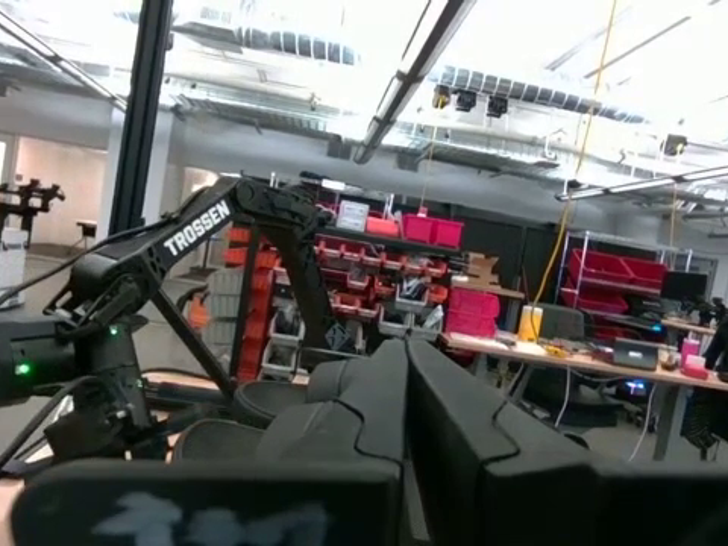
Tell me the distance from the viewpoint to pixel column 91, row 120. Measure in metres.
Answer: 4.448 metres.
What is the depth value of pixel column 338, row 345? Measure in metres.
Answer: 0.761 metres.
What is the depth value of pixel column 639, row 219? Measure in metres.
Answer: 4.914 metres.
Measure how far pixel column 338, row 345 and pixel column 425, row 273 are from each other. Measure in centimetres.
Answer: 160.5 centimetres.
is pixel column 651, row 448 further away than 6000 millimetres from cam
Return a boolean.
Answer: False
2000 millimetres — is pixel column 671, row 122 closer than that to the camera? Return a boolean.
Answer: False
